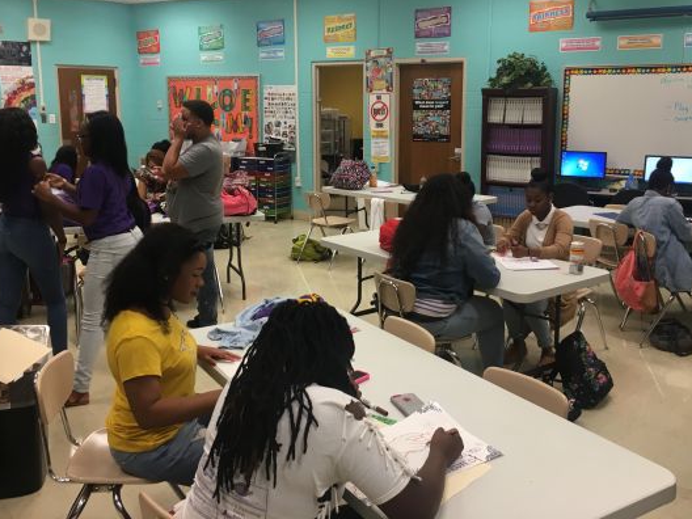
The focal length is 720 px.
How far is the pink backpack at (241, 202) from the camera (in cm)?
582.4
